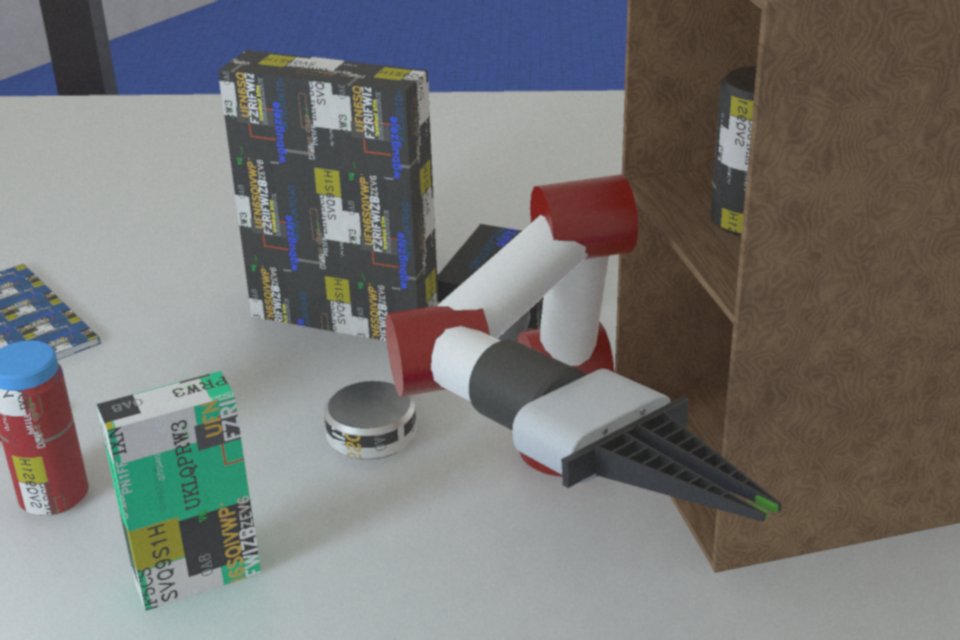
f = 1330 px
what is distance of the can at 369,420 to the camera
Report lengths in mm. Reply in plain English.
It's 1215 millimeters away.
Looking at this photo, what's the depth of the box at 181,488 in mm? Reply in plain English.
It's about 1021 millimeters away.
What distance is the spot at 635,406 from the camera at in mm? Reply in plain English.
I'd estimate 868 millimeters.
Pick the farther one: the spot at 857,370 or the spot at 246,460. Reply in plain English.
My answer is the spot at 246,460.
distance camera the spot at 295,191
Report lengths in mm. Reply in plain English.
Estimated at 1333 millimeters.
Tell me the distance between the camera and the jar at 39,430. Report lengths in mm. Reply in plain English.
I'd say 1114 millimeters.
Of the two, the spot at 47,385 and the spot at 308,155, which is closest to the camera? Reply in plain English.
The spot at 47,385 is in front.
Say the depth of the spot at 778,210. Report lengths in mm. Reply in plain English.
The spot at 778,210 sits about 916 millimeters away.
